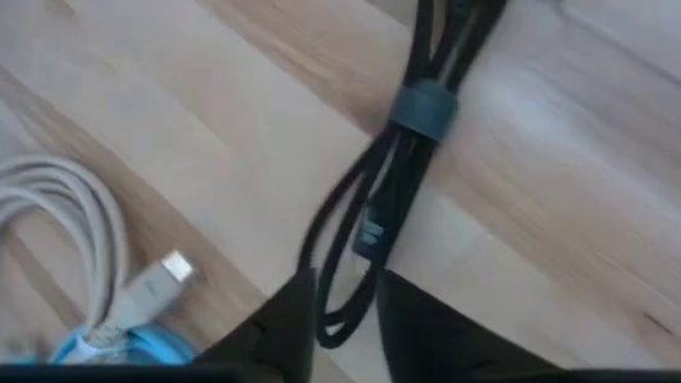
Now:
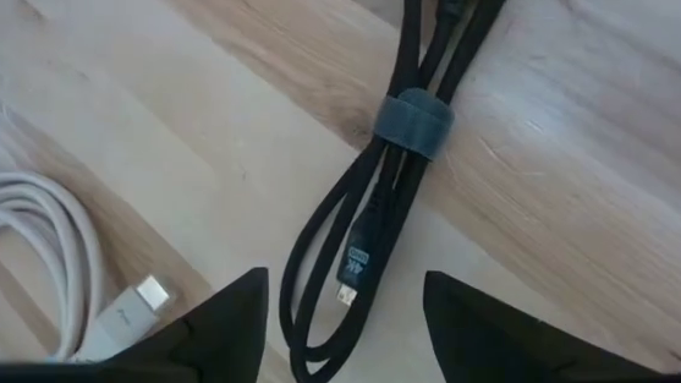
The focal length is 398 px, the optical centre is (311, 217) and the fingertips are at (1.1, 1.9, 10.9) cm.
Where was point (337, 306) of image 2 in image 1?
[352, 275]
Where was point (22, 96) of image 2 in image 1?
[48, 83]
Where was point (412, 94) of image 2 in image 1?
[424, 85]
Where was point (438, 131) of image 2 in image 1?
[446, 118]
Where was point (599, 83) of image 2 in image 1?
[591, 83]
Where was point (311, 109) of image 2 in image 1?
[329, 100]
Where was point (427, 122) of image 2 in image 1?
[436, 110]
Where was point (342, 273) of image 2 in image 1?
[358, 244]
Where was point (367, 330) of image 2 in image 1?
[377, 298]
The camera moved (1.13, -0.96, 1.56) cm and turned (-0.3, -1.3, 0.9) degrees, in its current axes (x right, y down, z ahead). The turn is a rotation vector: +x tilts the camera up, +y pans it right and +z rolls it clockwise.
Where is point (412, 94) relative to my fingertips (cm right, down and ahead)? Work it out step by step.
In image 1: (424, 85)
Lens distortion: small
Corrected for the turn = (424, 85) rotated by (0.3, 1.3, -0.9) degrees = (432, 80)
Shift in x = 432 - 412 = 20 px
Pixels from centre = 432 - 311 = 121 px
Depth = (focal length * move right - pixels from centre * move ahead) / shift = (398 * 1.13 - 121 * 1.56) / 20 = (449.74 - 188.76) / 20 = 260.98 / 20 = 13.0 cm
Right of the camera = (x - centre x) * depth / focal length = (412 - 311) * 13.0 / 398 = 3.3 cm
Down from the camera = (y - centre y) * depth / focal length = (94 - 217) * 13.0 / 398 = -4.0 cm
Offset = (right, down, depth) - fingertips = (3.3, -4.0, 13.0) - (1.1, 1.9, 10.9) = (2.2, -5.9, 2.1) cm
Between the fingers? no
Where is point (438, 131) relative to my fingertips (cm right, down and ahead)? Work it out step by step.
In image 1: (446, 118)
Lens distortion: small
Corrected for the turn = (446, 118) rotated by (0.3, 1.3, -0.9) degrees = (455, 113)
Shift in y = 113 - 131 = -18 px
Pixels from centre = 113 - 217 = -104 px
Depth = (focal length * move down - pixels from centre * move ahead) / shift = (398 * (-0.96) - (-104) * 1.56) / (-18) = (-382.08 - (-162.24)) / (-18) = -219.84 / (-18) = 12.2 cm
Right of the camera = (x - centre x) * depth / focal length = (438 - 311) * 12.2 / 398 = 3.9 cm
Down from the camera = (y - centre y) * depth / focal length = (131 - 217) * 12.2 / 398 = -2.6 cm
Offset = (right, down, depth) - fingertips = (3.9, -2.6, 12.2) - (1.1, 1.9, 10.9) = (2.8, -4.5, 1.3) cm
Between the fingers? no
